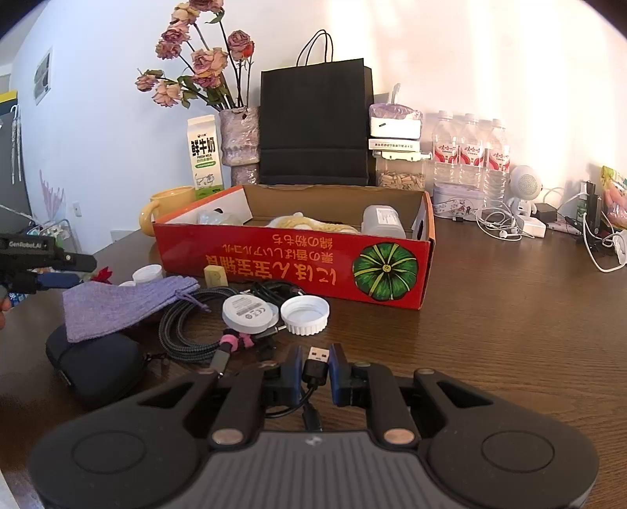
Depth to the surface at (426,111), please. In m, please.
0.561 m.
From the camera, how far is the surface at (465,72)? In m, please.
0.476 m.
Checking: how far is the surface at (352,305) from my camera right now? In m, please.
0.281 m.
What's the depth to the surface at (286,59)? In m, please.
0.595 m.
What distance is there between the surface at (491,147) and the surface at (98,387)? In m, please.
0.756 m.
For the surface at (433,324) and the surface at (491,147), whose distance to the camera is larger?
The surface at (491,147).
